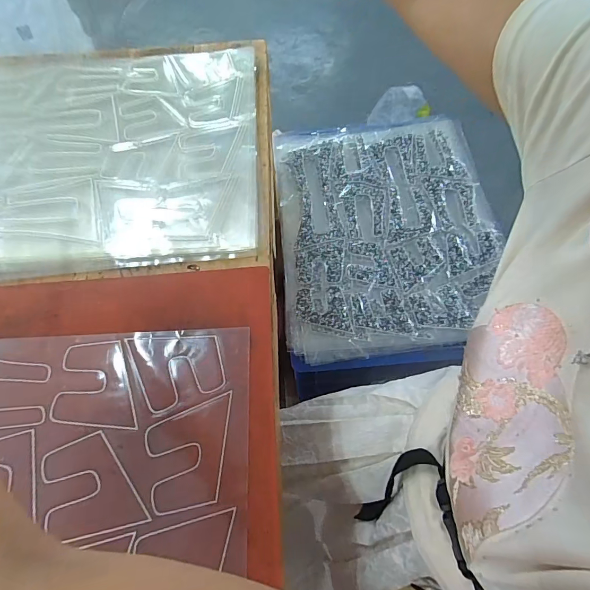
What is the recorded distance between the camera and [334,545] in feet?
1.86

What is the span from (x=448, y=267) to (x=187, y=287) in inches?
20.27

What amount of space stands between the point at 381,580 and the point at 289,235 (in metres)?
0.60

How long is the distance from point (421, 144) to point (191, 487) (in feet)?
2.83

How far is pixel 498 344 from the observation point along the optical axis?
0.893ft

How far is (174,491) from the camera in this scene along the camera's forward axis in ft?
1.32

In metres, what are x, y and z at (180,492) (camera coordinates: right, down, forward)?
(-0.122, 0.211, 0.402)

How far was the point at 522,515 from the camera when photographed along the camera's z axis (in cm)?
19.8

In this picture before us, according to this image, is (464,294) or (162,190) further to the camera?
(464,294)

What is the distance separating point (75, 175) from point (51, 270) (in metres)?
0.16

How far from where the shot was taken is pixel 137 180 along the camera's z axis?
58.8cm

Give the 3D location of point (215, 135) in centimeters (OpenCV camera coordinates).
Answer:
(-13.0, -26.1, 61.6)

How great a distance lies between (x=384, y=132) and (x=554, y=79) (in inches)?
28.34

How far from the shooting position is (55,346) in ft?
1.56

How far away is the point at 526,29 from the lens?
269mm

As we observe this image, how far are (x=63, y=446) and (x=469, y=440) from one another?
1.382ft

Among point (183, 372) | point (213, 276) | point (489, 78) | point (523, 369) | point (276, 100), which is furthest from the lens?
point (276, 100)

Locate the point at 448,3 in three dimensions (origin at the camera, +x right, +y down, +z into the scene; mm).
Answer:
(137, -260, 337)

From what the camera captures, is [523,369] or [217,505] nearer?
[523,369]

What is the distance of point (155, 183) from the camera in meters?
0.59

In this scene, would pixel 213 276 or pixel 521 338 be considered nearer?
pixel 521 338

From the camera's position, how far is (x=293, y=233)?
0.81 m

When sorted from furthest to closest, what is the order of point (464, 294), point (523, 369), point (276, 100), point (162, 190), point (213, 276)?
point (276, 100) > point (464, 294) > point (162, 190) > point (213, 276) > point (523, 369)
